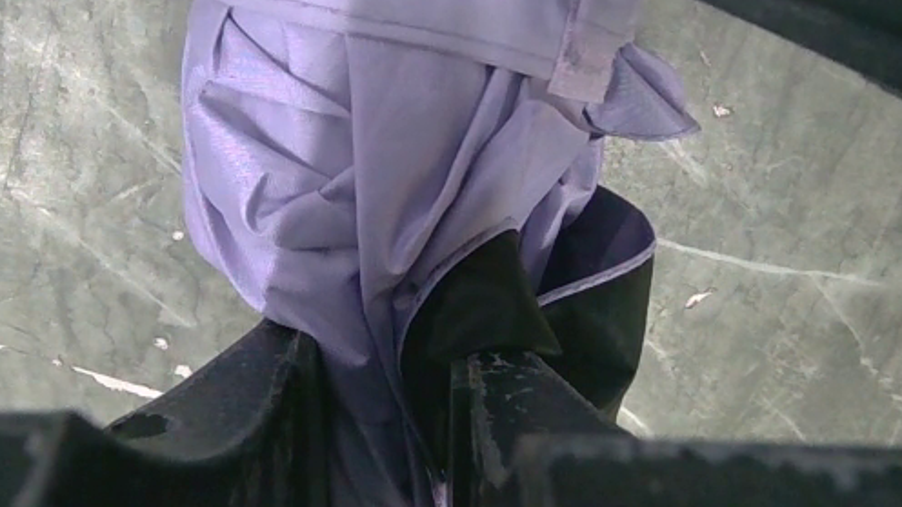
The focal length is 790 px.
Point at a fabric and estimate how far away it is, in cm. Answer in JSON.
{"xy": [390, 142], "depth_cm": 9.6}
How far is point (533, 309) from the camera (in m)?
0.110
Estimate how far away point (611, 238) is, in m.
0.143
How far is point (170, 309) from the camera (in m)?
0.178
